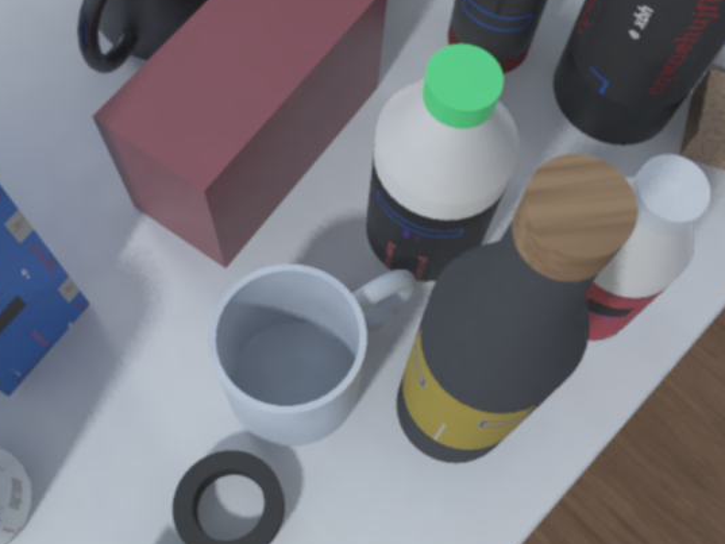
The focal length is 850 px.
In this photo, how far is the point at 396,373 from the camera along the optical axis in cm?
43.8

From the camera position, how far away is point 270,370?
0.432m

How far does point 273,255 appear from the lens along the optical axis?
1.507 ft

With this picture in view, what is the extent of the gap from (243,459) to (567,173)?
238 mm

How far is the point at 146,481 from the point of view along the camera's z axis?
41.3 centimetres

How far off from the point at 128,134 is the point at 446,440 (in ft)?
0.633

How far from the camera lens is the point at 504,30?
47.0cm

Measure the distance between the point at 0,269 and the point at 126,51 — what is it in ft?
0.552

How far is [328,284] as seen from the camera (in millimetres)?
377

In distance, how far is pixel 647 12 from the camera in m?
0.396

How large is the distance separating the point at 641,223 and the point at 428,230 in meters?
0.095

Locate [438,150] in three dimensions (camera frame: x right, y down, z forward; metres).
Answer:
(0.031, -0.049, 0.344)

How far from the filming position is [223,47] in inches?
15.76

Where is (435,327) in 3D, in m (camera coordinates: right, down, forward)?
(0.026, 0.019, 0.298)

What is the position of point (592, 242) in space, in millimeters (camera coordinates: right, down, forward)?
(59, -8, 215)

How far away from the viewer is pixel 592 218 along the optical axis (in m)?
0.218
